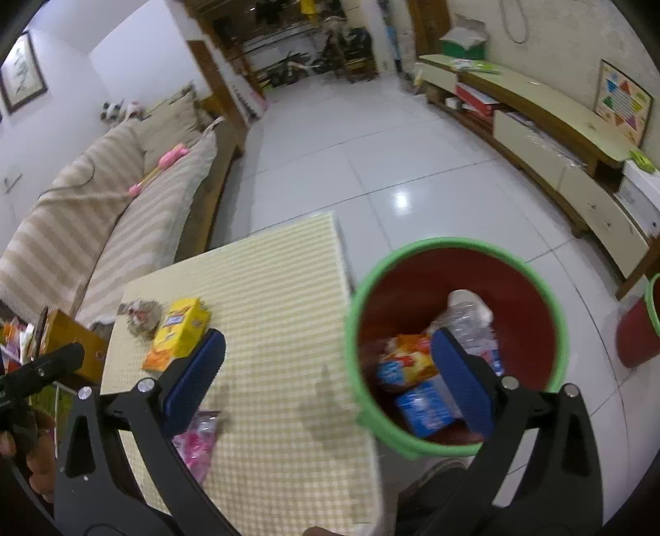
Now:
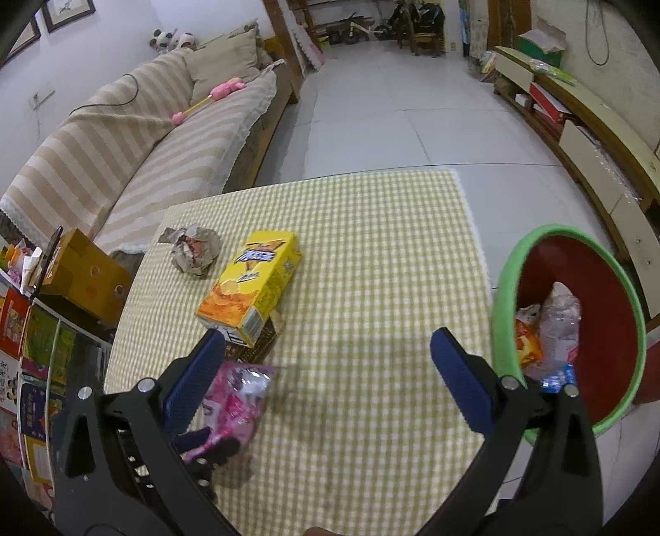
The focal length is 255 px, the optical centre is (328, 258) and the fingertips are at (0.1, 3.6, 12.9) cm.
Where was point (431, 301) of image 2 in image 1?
[303, 336]
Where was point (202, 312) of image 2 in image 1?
[145, 365]
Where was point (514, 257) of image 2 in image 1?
[357, 292]
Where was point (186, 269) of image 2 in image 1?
[138, 334]
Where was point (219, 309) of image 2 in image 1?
[155, 361]
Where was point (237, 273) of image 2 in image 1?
[164, 335]
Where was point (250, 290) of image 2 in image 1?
[171, 346]
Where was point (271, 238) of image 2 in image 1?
[183, 305]
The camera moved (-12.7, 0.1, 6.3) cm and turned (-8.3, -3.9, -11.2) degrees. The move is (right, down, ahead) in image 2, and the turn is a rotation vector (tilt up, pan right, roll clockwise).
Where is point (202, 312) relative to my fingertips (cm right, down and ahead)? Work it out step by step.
Same point in image 1: (145, 365)
Lens distortion: too large to triangulate
Estimated depth ≈ 21.6 cm
Right of the camera ≈ -11.9 cm
Down from the camera ≈ 5.1 cm
From the fingertips = (right, down, depth) − fingertips = (-11.9, 5.1, 21.6) − (0.1, 3.6, 12.9) = (-12.0, 1.5, 8.7) cm
Between the fingers? no
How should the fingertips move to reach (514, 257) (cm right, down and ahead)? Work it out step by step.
Same point in image 1: (357, 292)
Lens distortion: too large to triangulate
Estimated depth ≈ 20.1 cm
Right of the camera ≈ 18.2 cm
Down from the camera ≈ -0.1 cm
From the fingertips = (right, down, depth) − fingertips = (18.2, -0.1, 20.1) − (0.1, 3.6, 12.9) = (18.1, -3.7, 7.2) cm
Between the fingers? no
